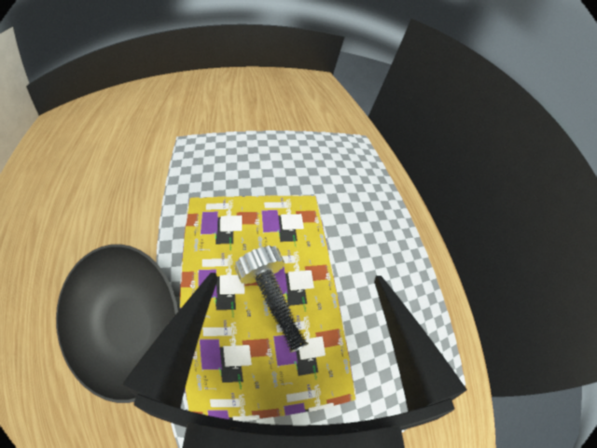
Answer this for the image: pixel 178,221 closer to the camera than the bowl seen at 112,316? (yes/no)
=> no
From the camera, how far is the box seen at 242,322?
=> 16.4 centimetres
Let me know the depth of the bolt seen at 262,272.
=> 16.3 centimetres
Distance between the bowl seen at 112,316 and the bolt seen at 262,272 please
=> 18.1 centimetres
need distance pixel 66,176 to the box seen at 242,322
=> 40.1 centimetres
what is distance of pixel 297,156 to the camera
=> 33.4 centimetres
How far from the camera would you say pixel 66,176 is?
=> 23.4 centimetres
